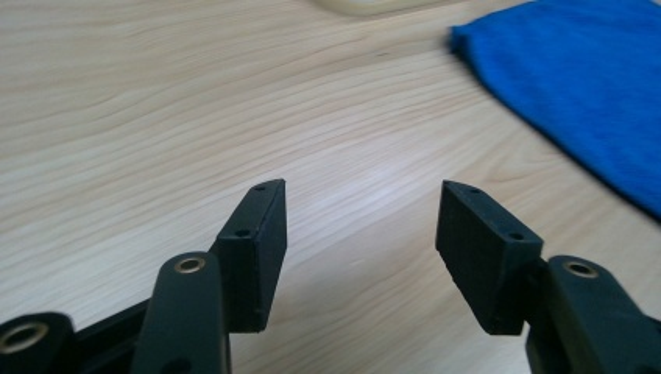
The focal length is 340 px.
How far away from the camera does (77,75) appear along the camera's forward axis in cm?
17.1

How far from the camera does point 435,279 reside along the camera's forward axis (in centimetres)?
13.6

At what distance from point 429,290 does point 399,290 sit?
1.2cm

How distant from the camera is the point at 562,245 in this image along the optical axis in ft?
0.505

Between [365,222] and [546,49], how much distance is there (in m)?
0.219

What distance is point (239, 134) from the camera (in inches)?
6.46

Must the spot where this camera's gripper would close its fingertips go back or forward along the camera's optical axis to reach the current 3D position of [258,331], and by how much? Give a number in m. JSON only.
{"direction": "back", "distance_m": 0.037}

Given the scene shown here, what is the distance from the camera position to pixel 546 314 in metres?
0.065

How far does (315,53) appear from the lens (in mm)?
211

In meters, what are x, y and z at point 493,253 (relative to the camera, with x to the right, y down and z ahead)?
(0.036, 0.014, 0.074)

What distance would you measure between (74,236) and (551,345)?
152mm

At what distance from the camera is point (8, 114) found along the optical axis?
0.152m

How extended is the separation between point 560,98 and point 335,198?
17.4 centimetres

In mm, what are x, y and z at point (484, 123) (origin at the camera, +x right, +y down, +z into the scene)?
(89, -37, 195)

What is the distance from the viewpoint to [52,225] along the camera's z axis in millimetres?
127

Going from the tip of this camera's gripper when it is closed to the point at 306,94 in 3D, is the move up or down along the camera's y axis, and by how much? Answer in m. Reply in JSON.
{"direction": "up", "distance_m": 0.059}

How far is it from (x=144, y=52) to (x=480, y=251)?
0.199 meters

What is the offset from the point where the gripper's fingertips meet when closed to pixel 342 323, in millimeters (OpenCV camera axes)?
(-5, 42, 10)

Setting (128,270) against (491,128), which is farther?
(491,128)

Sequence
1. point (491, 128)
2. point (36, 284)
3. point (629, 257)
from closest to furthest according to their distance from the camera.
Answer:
1. point (36, 284)
2. point (629, 257)
3. point (491, 128)

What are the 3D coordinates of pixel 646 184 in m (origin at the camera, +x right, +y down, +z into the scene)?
(0.169, -0.001, 0.180)

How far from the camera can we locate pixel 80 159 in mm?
144

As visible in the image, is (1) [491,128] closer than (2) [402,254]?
No

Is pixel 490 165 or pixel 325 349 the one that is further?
pixel 490 165

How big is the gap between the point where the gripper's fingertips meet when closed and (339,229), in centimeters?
3.2

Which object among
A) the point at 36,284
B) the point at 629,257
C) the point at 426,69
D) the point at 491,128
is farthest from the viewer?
the point at 426,69

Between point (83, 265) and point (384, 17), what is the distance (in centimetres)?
23.9
